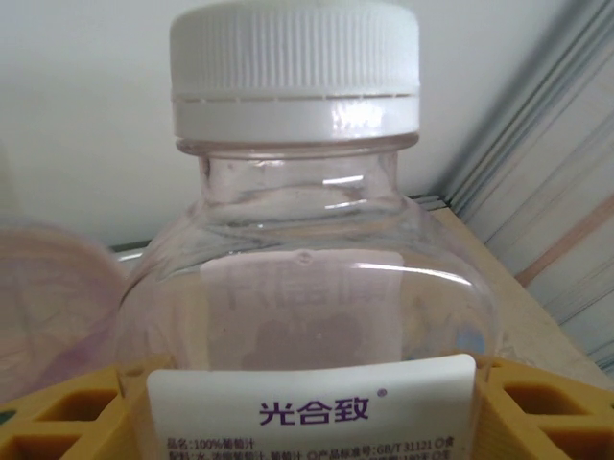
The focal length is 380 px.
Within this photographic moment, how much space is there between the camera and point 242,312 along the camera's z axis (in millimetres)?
58

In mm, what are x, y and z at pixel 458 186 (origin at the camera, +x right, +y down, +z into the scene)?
(404, -107, 972)

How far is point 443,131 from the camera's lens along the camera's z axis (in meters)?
0.843

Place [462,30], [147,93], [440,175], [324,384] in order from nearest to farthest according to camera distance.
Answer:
[324,384] < [147,93] < [462,30] < [440,175]

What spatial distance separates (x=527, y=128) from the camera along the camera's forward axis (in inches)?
32.09

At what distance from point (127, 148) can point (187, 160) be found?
0.090 metres

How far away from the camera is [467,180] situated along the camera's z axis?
37.25 inches

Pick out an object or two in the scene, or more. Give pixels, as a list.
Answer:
- bottle [307,241]

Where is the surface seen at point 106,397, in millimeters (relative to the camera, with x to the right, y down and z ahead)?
(-37, 32, 70)

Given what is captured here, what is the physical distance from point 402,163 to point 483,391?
0.837 m

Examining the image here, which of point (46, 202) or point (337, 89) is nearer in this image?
point (337, 89)

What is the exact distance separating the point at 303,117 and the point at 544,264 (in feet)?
3.103

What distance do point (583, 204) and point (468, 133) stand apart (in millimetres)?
289

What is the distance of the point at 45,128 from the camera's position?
442 mm

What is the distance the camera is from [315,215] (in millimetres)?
69

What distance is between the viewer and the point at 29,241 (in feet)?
0.673

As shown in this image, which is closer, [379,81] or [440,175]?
[379,81]

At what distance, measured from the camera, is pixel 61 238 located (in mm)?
209
